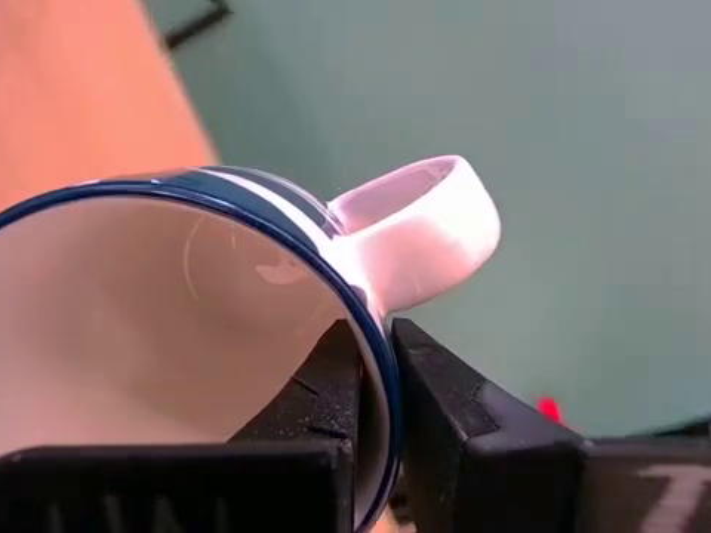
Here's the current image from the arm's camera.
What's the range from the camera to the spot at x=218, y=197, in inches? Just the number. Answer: 3.3
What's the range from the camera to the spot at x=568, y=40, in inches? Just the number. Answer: 12.2
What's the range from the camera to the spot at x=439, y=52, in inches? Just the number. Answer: 12.8
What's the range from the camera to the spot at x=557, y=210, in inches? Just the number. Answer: 13.3
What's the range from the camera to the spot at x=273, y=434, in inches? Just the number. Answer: 2.3
